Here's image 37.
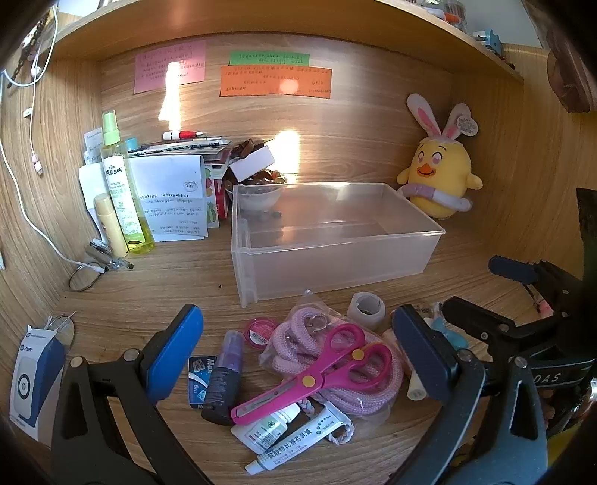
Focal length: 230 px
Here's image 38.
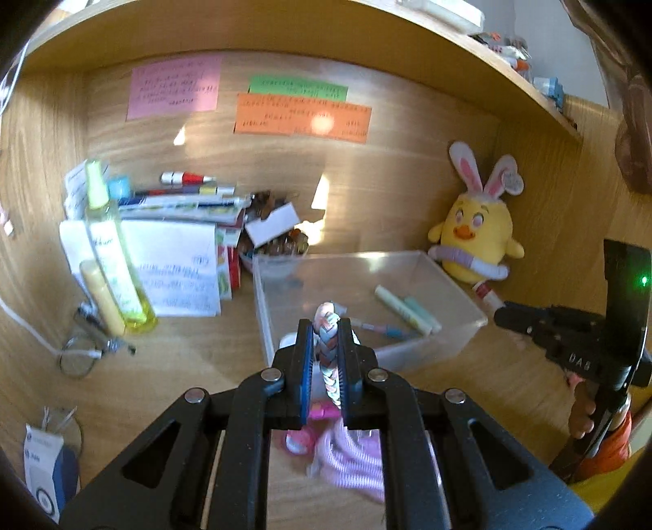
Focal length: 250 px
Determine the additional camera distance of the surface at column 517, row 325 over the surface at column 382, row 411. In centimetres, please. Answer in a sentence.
That's about 10.4 cm.
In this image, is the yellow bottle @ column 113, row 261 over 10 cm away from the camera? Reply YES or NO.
YES
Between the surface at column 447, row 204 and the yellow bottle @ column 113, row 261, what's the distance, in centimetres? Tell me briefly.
About 57.9 cm, straight-line.
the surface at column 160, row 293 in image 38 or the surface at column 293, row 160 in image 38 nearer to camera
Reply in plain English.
The surface at column 160, row 293 in image 38, by the look of it.
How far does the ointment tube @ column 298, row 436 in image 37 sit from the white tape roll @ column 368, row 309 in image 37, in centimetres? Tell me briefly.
approx 14.5 cm
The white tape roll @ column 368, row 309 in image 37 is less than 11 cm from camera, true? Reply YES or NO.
NO
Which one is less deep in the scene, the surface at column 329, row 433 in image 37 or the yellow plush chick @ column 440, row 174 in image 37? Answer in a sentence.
The surface at column 329, row 433 in image 37 is closer.
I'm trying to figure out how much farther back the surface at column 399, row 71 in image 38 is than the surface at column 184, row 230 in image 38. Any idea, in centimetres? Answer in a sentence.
The surface at column 399, row 71 in image 38 sits 7.2 cm further back.
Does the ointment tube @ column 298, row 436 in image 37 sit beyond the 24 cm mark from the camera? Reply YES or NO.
NO
